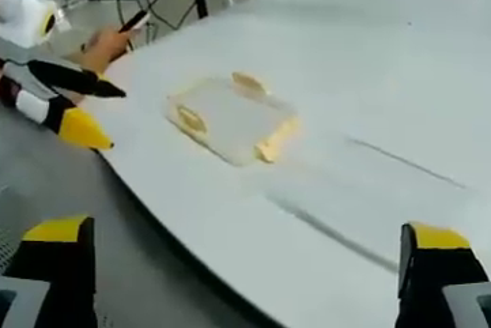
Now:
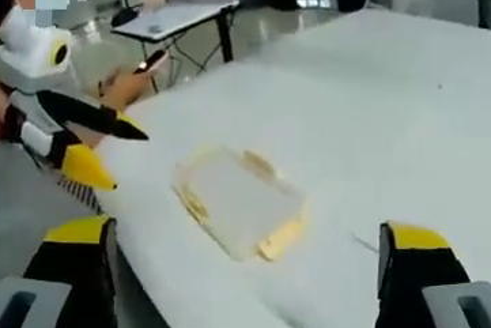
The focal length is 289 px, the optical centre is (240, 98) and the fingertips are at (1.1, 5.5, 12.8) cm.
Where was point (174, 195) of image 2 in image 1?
[168, 122]
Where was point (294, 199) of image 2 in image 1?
[285, 111]
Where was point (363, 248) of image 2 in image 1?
[361, 146]
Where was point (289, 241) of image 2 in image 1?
[286, 145]
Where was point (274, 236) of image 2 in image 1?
[271, 140]
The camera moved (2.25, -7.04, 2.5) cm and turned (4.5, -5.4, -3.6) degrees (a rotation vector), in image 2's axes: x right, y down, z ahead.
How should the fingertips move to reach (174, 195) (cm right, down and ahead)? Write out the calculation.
Same point in image 1: (168, 122)
Lens distortion: too large to triangulate
Depth by eye ~ 35.9 cm
Right of the camera ~ -8.7 cm
Down from the camera ~ 12.8 cm
Offset = (right, down, depth) - fingertips = (-8.7, 12.8, 35.9) - (1.1, 5.5, 12.8) = (-9.8, 7.3, 23.1) cm
Between the fingers? no
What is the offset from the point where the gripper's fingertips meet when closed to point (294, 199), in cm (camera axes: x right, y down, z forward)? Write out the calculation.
Same point in image 1: (285, 111)
Lens distortion: too large to triangulate
Depth by eye ~ 32.1 cm
Right of the camera ~ 6.3 cm
Down from the camera ~ 11.9 cm
Offset = (right, down, depth) - fingertips = (6.3, 11.9, 32.1) - (1.1, 5.5, 12.8) = (5.2, 6.4, 19.3) cm
Between the fingers? no
